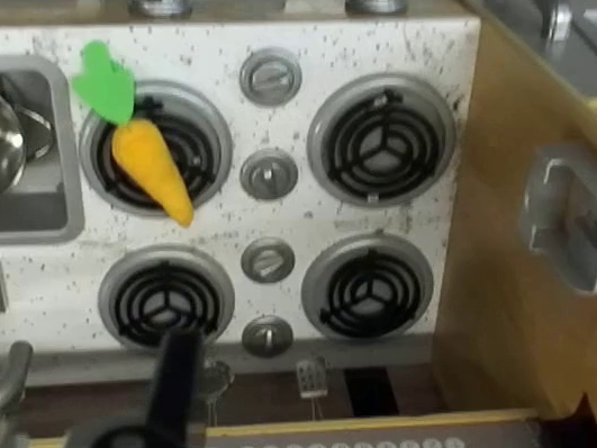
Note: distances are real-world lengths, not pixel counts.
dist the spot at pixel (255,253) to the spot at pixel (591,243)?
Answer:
The segment joining the spot at pixel (255,253) and the spot at pixel (591,243) has a length of 34.7 cm.
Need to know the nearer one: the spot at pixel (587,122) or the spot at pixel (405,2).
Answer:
From the camera's viewpoint, the closer of the spot at pixel (587,122) and the spot at pixel (405,2) is the spot at pixel (587,122).
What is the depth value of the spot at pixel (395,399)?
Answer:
The spot at pixel (395,399) sits 80.1 cm from the camera.
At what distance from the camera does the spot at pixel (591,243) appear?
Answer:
The scene depth at the spot at pixel (591,243) is 51.2 cm.
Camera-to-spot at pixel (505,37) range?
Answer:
The camera's distance to the spot at pixel (505,37) comes out to 66.3 cm.
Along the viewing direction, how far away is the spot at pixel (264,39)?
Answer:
The camera is separated from the spot at pixel (264,39) by 68.3 cm.
